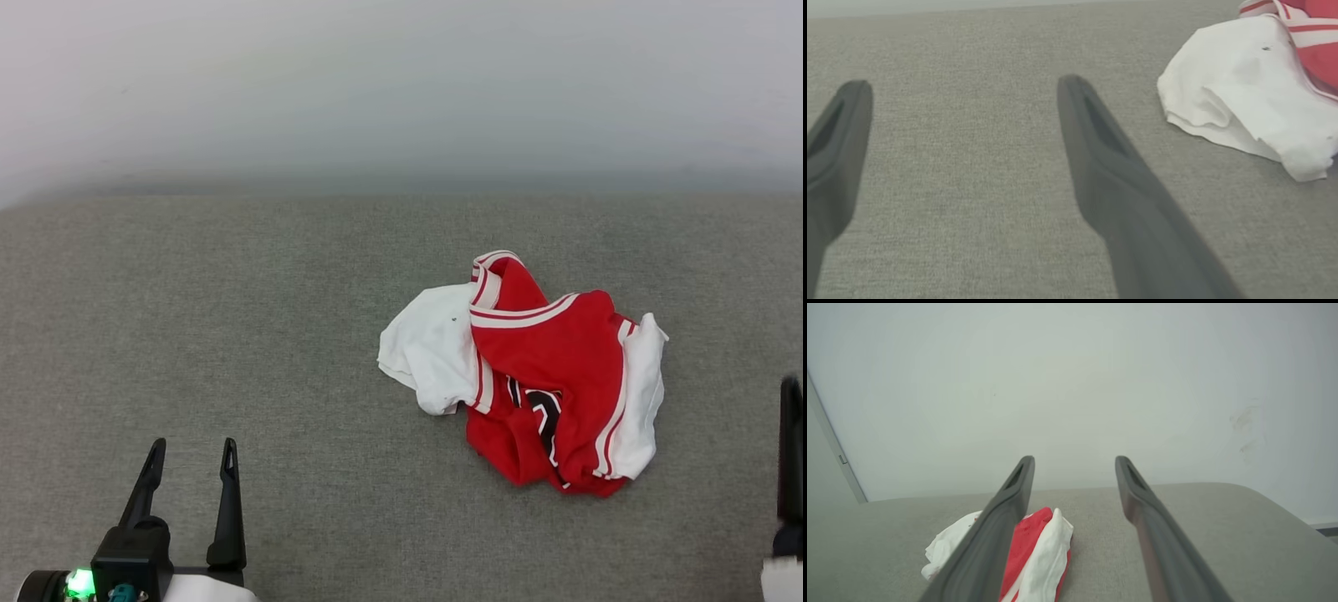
The distance from the camera to pixel (1255, 69) is 309 millimetres.
Pixel (1255, 69) and pixel (1166, 44) sit about 99 millimetres from each other.
In camera coordinates, pixel (1235, 219) has a depth of 260 millimetres.
In this image, the depth of pixel (1164, 287) is roughly 69 millimetres.
The depth of pixel (1166, 44) is 393 millimetres.
Measured in 3D, the distance from pixel (1140, 282) to pixel (1283, 248) is 201 millimetres.
The z-distance from the camera to pixel (1283, 248) is 250 millimetres.
